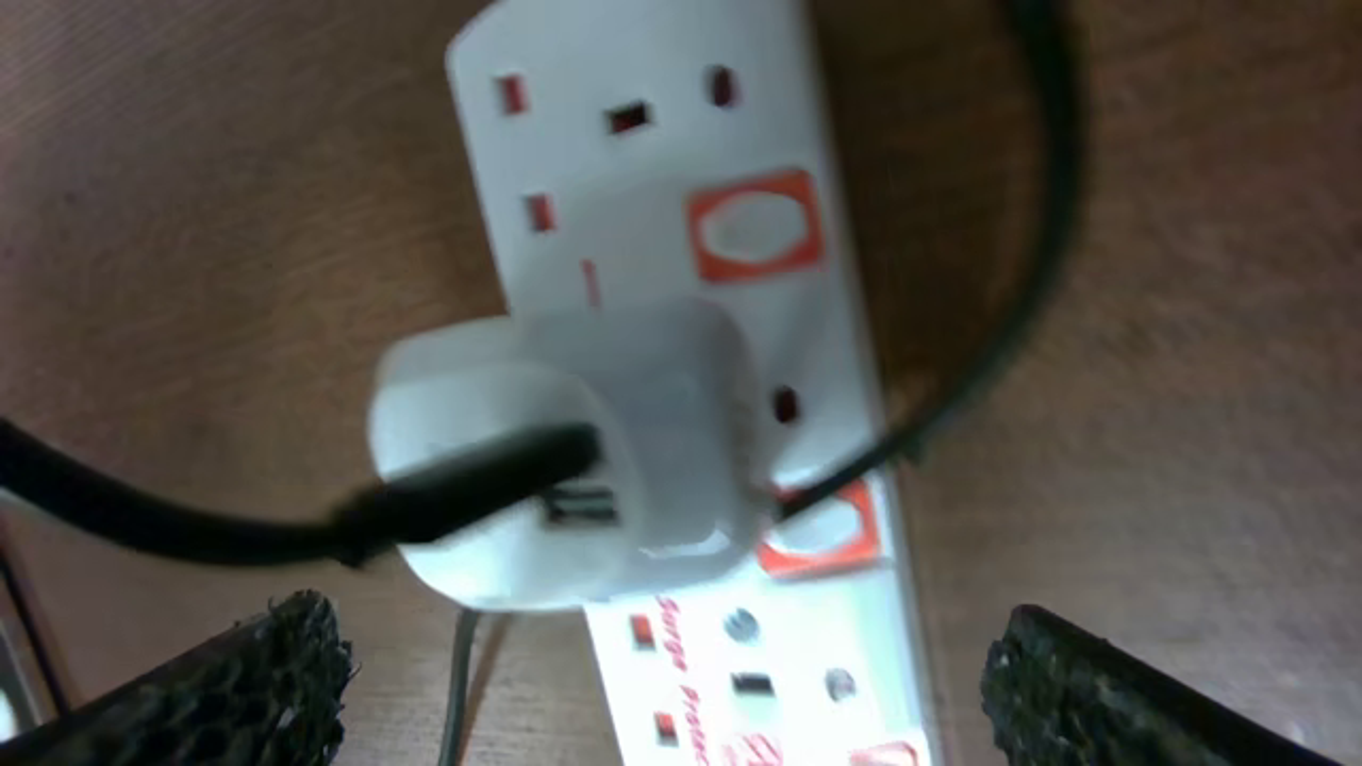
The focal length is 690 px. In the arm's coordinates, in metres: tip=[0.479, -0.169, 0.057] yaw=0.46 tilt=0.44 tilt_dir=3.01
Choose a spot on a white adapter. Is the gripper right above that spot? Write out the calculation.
White adapter: at (671, 458)
Going straight down, the gripper lands at: (695, 604)
Offset right in the picture ≈ -0.002 m
Offset up in the picture ≈ 0.025 m
Picture right, in the arm's axes = (cos(yaw), sin(yaw)) = (cos(0.46), sin(0.46)) = (0.896, 0.444)
Picture up, in the arm's axes = (-sin(yaw), cos(yaw)) = (-0.444, 0.896)
Move = offset right · picture right + offset up · picture up = -0.002 · (0.896, 0.444) + 0.025 · (-0.444, 0.896) = (-0.013, 0.022) m
Target = tip + move = (0.479, -0.169) + (-0.013, 0.022) = (0.466, -0.147) m
Length of the move = √((-0.013)² + 0.022²) = 0.026 m
Lined up (within 0.02 m)? 0.026 ≥ 0.02, so no
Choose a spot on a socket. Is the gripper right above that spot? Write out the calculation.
Socket: at (724, 235)
Going straight down, the gripper lands at: (695, 604)
Offset right in the picture ≈ -0.005 m (measured in the arm's xy plane; from this camera angle, the point appears right of the landing spot)
Offset up in the picture ≈ 0.055 m
Picture right, in the arm's axes = (cos(yaw), sin(yaw)) = (cos(0.46), sin(0.46)) = (0.896, 0.444)
Picture up, in the arm's axes = (-sin(yaw), cos(yaw)) = (-0.444, 0.896)
Move = offset right · picture right + offset up · picture up = -0.005 · (0.896, 0.444) + 0.055 · (-0.444, 0.896) = (-0.029, 0.047) m
Target = tip + move = (0.479, -0.169) + (-0.029, 0.047) = (0.450, -0.122) m
Length of the move = √((-0.029)² + 0.047²) = 0.055 m
Lined up (within 0.02 m)? 0.055 ≥ 0.02, so no
